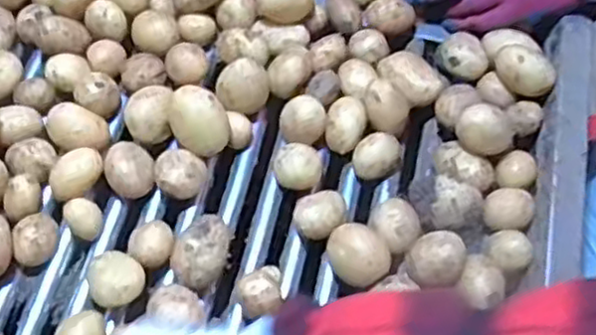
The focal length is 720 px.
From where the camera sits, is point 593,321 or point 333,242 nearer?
point 593,321

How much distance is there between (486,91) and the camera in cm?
64.0

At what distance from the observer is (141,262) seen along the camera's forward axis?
0.56 metres

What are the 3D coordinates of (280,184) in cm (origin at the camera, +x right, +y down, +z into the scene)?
(-1.6, 1.4, 61.3)

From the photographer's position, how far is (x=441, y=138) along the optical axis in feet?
2.11

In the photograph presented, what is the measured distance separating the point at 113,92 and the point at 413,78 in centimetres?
25.9

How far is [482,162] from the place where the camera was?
1.968 feet

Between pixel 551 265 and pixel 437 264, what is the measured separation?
0.08 m

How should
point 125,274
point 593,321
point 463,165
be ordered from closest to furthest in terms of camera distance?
point 593,321
point 125,274
point 463,165

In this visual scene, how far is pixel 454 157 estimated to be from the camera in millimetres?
603

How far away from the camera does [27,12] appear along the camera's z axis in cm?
64.1

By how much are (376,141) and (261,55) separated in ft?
0.42

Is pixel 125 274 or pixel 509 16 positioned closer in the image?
pixel 125 274

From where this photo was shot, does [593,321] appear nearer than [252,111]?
Yes

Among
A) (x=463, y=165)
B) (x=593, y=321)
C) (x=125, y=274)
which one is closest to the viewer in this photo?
(x=593, y=321)

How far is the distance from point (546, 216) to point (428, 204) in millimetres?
88

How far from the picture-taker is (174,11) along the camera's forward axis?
65.3cm

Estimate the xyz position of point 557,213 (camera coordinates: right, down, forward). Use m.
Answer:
(0.195, 0.034, 0.568)

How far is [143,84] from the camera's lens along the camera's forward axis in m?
0.62

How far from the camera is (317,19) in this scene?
65.5 cm

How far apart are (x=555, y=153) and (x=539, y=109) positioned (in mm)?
52

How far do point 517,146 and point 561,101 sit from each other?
5.2 centimetres

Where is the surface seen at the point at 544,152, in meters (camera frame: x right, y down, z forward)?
(0.198, -0.013, 0.605)
